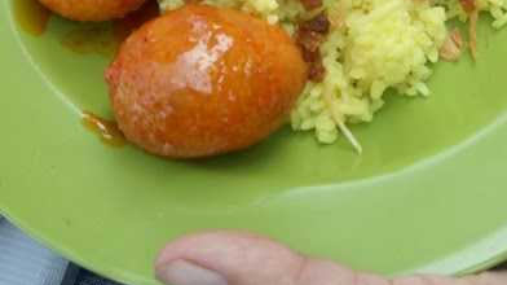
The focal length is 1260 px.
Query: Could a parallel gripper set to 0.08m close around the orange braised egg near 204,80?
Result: yes
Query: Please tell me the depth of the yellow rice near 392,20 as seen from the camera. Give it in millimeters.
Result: 379mm from the camera.
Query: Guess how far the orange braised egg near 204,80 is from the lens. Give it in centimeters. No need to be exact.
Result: The depth is 34cm.
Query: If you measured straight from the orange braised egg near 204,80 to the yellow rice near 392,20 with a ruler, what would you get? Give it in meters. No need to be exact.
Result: The distance is about 0.07m.
